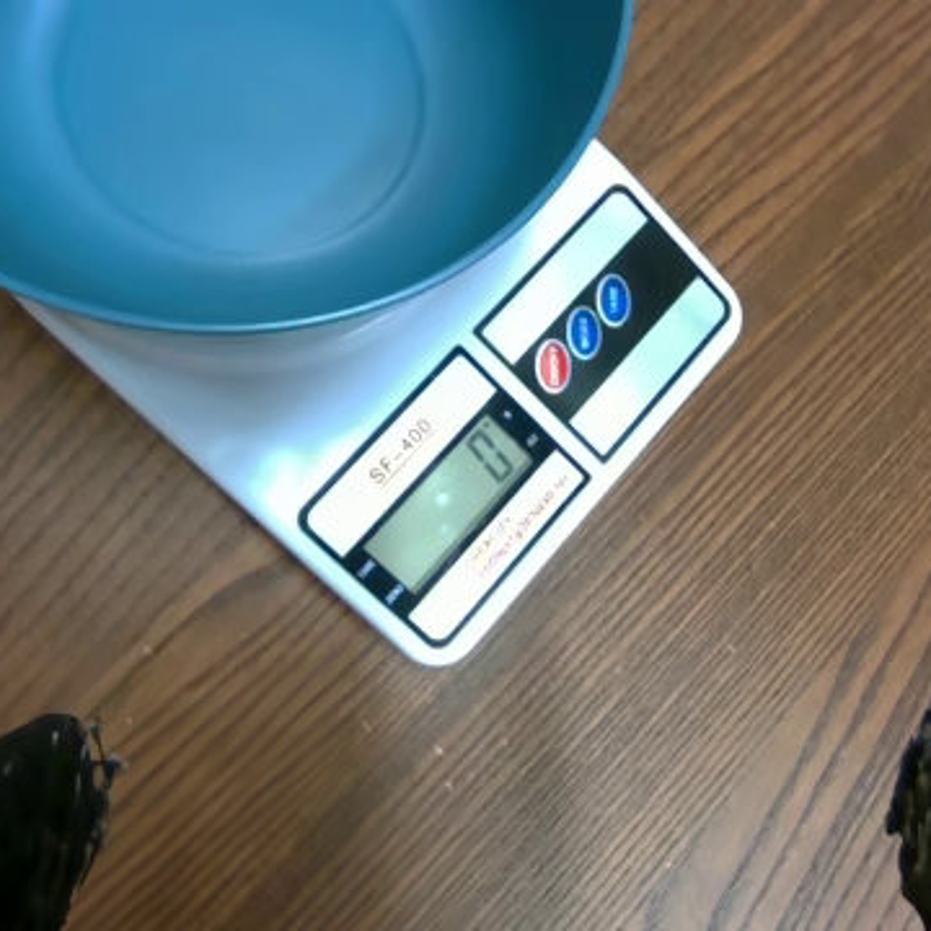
How far are the gripper fingertips from the blue bowl at pixel (203, 166), in centimeters? Answer in a sentence. -> The fingertips are 18 cm from the blue bowl at pixel (203, 166).
Compute the depth of the display at pixel (484, 466) in camera coordinates. In centimeters, please. Tell me briefly. -> Depth: 24 cm.
Still short of the white scale at pixel (420, 430) after the jaws advance 6 cm straight ahead? -> yes
